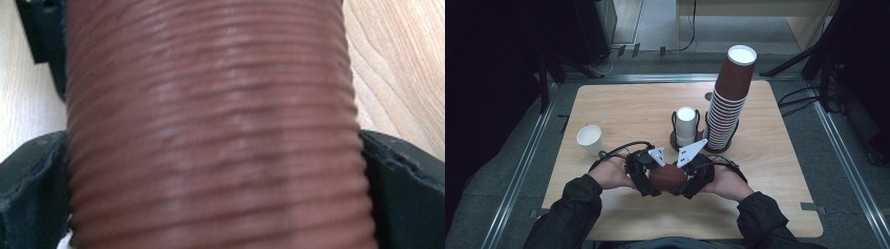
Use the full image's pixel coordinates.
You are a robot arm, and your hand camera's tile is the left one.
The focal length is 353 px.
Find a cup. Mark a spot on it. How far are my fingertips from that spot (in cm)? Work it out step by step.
Where the fingertips would meet: at (209, 151), depth: about 11.2 cm
Cup: at (213, 138), depth: about 5.8 cm
Ahead = object depth - fingertip depth = 5.8 - 11.2 = -5.4 cm
Right of the fingertips: about -0.4 cm
Down from the fingertips: about -0.5 cm
Straight-line distance = sqrt(ahead^2 + right^2 + down^2) = sqrt((-5.4)^2 + (-0.4)^2 + (-0.5)^2) = 5.4 cm
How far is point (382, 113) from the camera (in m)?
0.189
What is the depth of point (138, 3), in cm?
6.6
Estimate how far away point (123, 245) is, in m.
0.061
